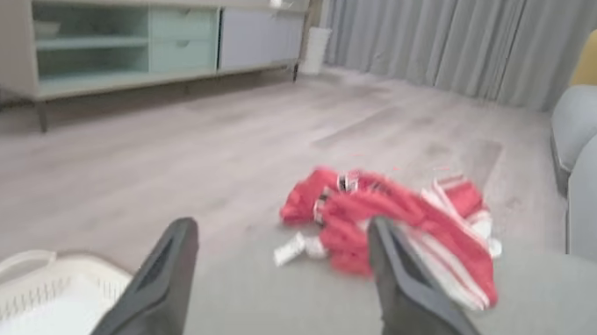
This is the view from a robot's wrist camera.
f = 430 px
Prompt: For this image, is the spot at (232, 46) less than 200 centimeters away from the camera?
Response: no

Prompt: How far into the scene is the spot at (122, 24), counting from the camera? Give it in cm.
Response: Approximately 196.6 centimeters.

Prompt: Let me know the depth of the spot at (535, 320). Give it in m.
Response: Depth: 0.359 meters.

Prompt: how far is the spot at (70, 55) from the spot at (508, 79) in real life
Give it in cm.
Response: I get 315.4 centimeters.

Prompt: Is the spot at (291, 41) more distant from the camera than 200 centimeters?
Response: yes

